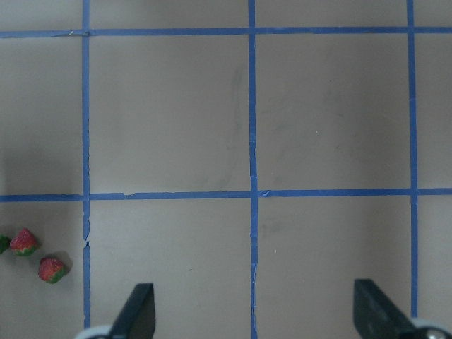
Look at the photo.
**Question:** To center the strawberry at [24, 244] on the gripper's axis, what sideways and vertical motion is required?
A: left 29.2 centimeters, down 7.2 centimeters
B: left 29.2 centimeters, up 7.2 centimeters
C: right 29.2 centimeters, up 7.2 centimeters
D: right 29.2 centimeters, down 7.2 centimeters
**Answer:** A

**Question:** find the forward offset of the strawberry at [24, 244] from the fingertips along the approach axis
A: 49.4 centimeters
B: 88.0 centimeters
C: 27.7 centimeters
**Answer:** C

